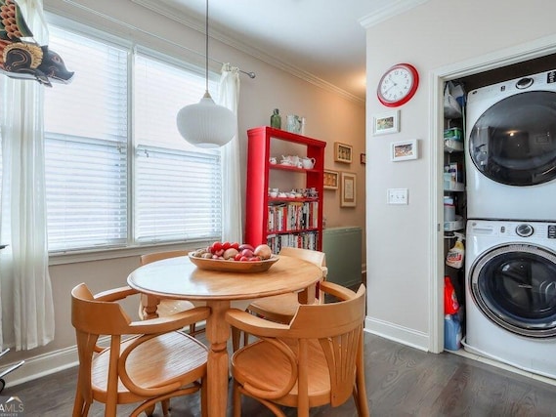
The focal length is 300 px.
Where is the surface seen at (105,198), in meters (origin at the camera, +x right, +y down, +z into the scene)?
(-1.26, -0.07, 2.18)

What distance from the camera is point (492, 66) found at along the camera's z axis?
6.66ft

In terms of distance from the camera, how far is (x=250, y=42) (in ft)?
9.71

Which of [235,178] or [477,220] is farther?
[235,178]

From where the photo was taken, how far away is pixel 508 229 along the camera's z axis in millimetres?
2015

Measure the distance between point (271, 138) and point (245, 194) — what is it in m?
0.64

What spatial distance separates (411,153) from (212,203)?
5.84ft

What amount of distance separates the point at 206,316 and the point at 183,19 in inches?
97.8

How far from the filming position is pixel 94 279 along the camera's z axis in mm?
2128

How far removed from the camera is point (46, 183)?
1916 mm

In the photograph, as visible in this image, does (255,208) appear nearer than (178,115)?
No

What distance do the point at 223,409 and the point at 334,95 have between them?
12.7 feet

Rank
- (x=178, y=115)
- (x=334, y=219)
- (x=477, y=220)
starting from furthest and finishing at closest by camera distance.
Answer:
(x=334, y=219)
(x=477, y=220)
(x=178, y=115)

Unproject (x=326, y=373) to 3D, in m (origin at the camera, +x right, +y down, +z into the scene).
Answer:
(0.19, 0.66, 1.20)

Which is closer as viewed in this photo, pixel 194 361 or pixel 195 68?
pixel 194 361

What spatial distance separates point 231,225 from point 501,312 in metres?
2.14

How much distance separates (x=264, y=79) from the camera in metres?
3.23

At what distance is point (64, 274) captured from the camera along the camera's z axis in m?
2.01

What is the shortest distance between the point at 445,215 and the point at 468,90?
1.19 m

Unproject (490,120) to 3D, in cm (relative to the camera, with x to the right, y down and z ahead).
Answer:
(147, -61, 210)

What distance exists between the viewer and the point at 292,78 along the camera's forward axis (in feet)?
11.6

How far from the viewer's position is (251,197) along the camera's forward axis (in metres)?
2.96

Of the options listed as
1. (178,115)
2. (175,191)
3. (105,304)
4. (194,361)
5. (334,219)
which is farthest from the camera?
(334,219)
